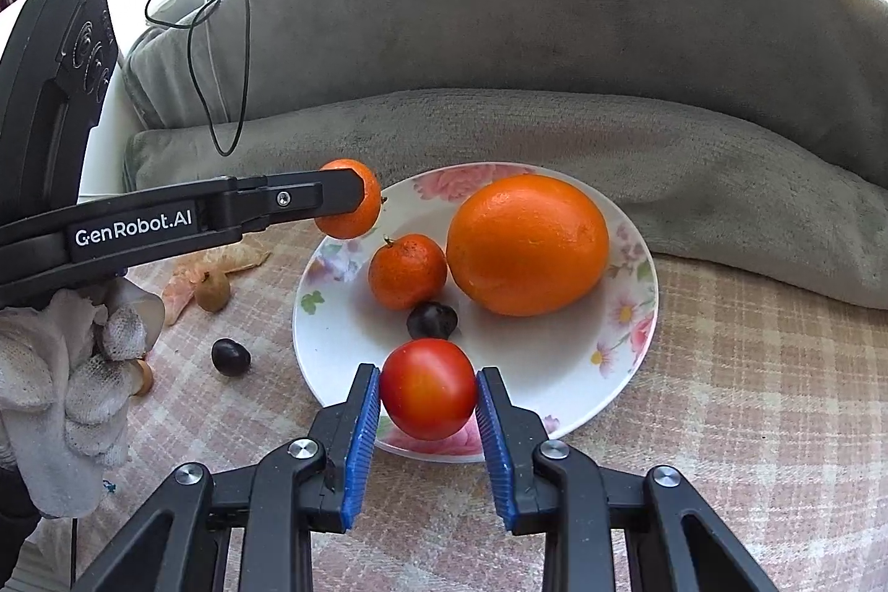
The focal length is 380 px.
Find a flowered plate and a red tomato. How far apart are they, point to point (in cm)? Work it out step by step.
Flowered plate: at (564, 365), depth ≈ 15.3 cm
Red tomato: at (426, 380), depth ≈ 10.8 cm
Difference in the image plane ≈ 6.0 cm
Depth difference = 15.3 − 10.8 = 4.5 cm
Total distance = √(difference in the image plane² + depth difference²) = √(6.0² + 4.5²) = 7.5 cm
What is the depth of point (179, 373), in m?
0.22
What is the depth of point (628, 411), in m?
0.15
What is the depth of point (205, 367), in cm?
22.0
